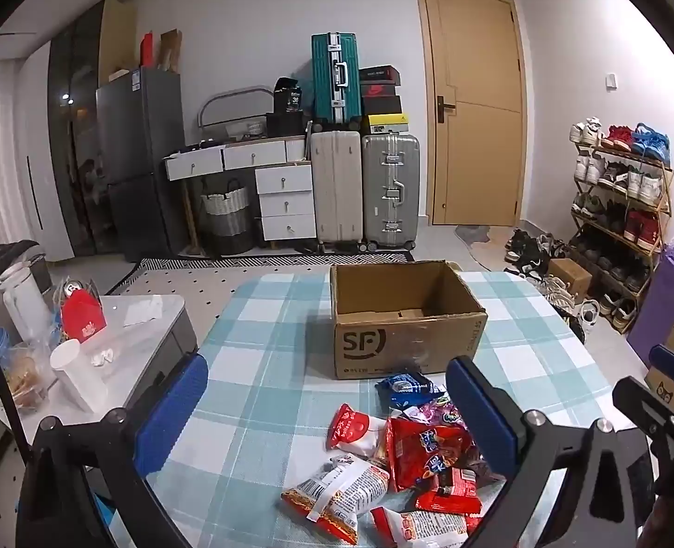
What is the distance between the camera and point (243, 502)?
roughly 0.26 m

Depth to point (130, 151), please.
roughly 1.86 m

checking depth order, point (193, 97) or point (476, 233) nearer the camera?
point (193, 97)

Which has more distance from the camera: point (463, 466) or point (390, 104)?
point (390, 104)

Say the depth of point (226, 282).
roughly 1.92 m

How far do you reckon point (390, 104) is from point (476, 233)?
roughly 1.52 m

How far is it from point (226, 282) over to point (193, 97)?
roughly 1.81 m

